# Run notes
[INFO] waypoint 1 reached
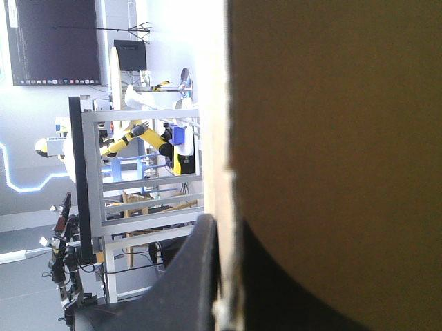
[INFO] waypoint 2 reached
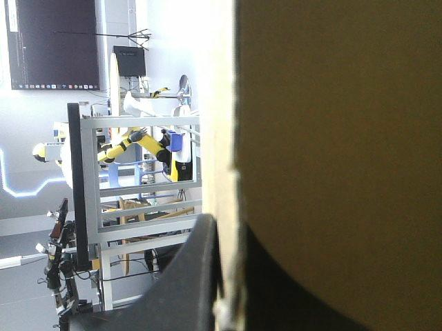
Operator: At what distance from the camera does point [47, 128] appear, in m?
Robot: 4.37
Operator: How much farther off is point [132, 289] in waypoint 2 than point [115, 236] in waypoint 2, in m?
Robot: 1.13
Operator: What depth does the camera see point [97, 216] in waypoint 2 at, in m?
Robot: 1.51
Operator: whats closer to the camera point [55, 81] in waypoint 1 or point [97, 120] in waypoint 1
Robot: point [97, 120] in waypoint 1
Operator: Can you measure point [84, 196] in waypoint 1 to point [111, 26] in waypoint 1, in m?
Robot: 3.75
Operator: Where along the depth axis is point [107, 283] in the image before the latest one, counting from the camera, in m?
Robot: 1.68
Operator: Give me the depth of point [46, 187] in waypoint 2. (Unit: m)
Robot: 4.40
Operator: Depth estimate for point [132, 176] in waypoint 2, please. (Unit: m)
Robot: 3.85
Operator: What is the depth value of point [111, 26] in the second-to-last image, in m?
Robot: 4.61
